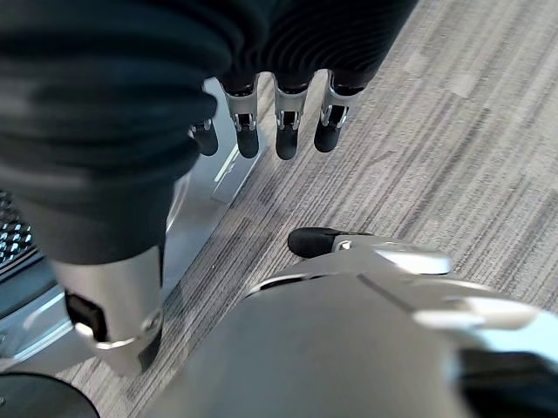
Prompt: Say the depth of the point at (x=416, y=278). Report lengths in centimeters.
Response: about 15.7 cm

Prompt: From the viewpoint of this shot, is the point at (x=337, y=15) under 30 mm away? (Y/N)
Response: N

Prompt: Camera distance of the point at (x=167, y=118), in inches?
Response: about 2.1 in

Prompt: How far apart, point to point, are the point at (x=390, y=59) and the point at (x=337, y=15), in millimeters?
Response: about 607 mm

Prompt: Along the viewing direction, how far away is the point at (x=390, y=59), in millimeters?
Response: about 550 mm

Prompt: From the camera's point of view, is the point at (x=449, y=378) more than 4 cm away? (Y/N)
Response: Y

